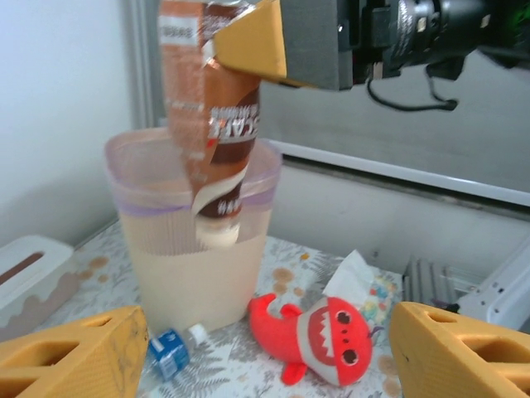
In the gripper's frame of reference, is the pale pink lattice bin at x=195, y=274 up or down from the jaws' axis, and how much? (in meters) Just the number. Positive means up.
-0.226
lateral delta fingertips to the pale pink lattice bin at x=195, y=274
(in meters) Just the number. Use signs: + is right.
-0.101
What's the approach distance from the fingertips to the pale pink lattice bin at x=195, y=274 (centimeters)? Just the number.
30.6
